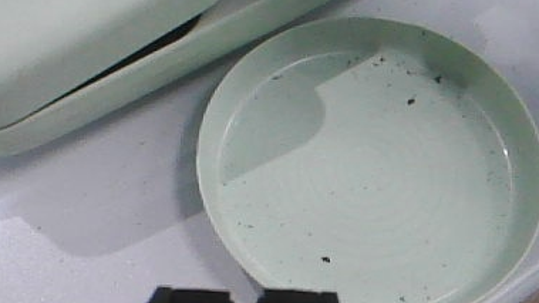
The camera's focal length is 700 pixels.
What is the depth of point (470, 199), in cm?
37.8
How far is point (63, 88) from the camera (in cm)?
32.8
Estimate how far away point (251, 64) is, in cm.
39.9
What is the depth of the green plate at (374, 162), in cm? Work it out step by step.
Physical size ~ 18.4 cm
Edges: (210, 101), (534, 237)
Apparent size = sqrt((534 - 210)**2 + (237 - 101)**2) = 351 px
Distance = focal length * physical size / apparent size = 700 * 18.4 / 351 = 36.7 cm
